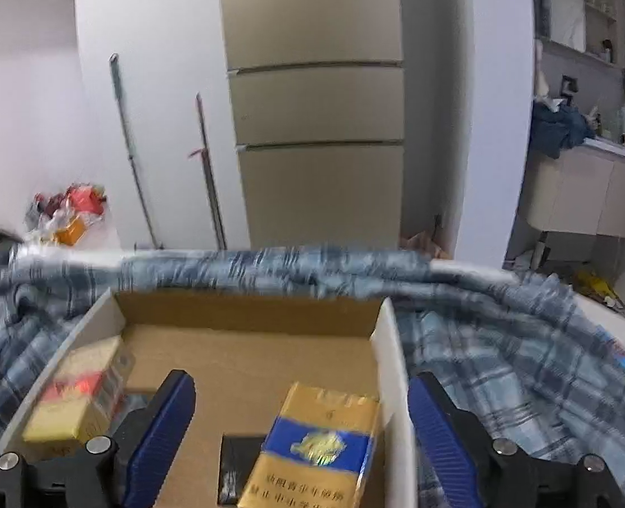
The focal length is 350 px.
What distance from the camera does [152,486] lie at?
65 millimetres

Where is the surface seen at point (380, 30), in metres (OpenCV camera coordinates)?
(0.202, -0.653, 0.839)

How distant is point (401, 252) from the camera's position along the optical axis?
1.286 ft

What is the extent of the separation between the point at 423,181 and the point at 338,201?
2.048 feet

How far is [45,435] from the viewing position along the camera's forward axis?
13.0cm

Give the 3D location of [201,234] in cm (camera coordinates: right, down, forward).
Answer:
(-57.9, -10.6, 174.9)

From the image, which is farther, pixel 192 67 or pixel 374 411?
pixel 192 67

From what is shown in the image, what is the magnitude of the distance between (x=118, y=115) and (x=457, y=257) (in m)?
1.696

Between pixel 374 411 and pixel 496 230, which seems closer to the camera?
pixel 374 411

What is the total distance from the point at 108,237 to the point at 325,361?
252.5 cm

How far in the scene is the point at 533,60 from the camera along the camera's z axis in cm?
86.7

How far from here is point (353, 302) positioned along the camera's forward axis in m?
0.257

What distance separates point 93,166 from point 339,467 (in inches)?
142.17

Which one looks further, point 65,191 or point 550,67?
point 65,191

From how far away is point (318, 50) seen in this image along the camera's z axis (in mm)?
880

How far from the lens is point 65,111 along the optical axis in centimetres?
242.2

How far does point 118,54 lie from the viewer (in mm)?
1277

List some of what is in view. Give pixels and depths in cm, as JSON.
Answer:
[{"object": "rumpled plaid cloth", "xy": [524, 359], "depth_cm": 22.7}, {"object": "black pack", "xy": [238, 466], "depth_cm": 15.5}]
